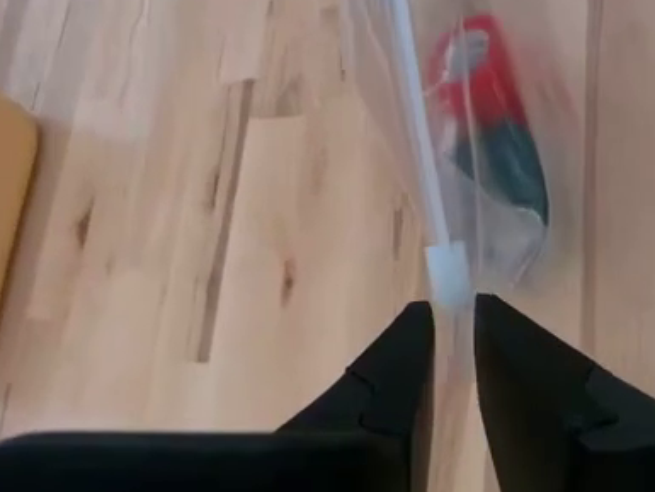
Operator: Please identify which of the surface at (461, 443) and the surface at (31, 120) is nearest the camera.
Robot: surface at (461, 443)
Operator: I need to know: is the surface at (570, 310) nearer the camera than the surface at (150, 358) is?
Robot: yes
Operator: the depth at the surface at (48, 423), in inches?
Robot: 16.3
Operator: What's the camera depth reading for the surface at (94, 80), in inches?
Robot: 18.9
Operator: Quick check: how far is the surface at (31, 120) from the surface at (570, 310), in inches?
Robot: 17.6
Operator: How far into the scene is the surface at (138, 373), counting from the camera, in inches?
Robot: 15.2
